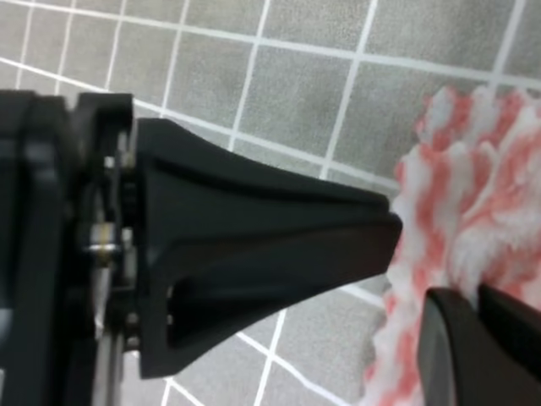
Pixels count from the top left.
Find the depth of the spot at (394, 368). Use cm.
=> Approximately 16.7 centimeters.
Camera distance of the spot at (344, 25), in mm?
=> Maybe 184 millimeters.
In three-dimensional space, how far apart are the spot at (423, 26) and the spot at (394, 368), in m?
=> Around 0.110 meters.
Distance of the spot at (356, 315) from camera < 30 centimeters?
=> Yep
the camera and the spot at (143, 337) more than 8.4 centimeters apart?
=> Yep
